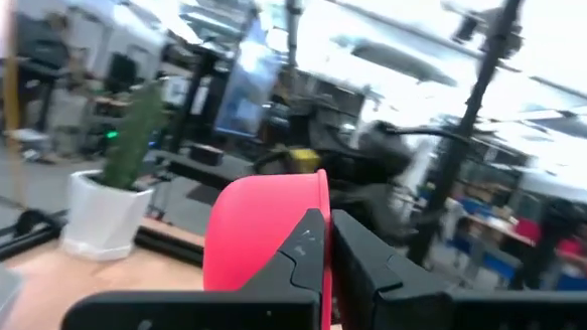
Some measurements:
the point at 120,184 z distance from camera (cm) = 61.2
the point at 447,313 z distance from camera (cm) = 3.5
the point at 190,94 z distance from camera (cm) = 114.4
the point at 20,96 z distance from camera (cm) = 371.9
the point at 283,217 z distance from camera (cm) = 11.8
the point at 135,41 z distance from camera (cm) = 477.6
the point at 283,217 / the point at 120,184 distance (cm) = 59.0
sensor-to-point at 38,50 distance (cm) = 364.7
